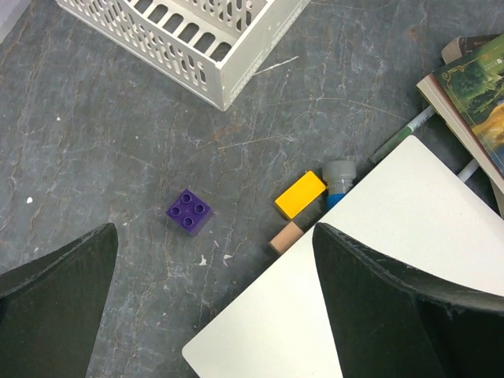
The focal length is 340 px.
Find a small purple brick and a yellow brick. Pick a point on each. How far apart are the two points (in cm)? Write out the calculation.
Small purple brick: at (191, 213), depth ≈ 32.3 cm
Yellow brick: at (305, 190), depth ≈ 34.6 cm
Gap across the image ≈ 11.5 cm
Depth gap = 34.6 − 32.3 = 2.3 cm
Total distance = √(gap across the image² + depth gap²) = √(11.5² + 2.3²) = 11.7 cm
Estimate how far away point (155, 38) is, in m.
0.324
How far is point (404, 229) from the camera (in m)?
0.319
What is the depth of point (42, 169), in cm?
37.9
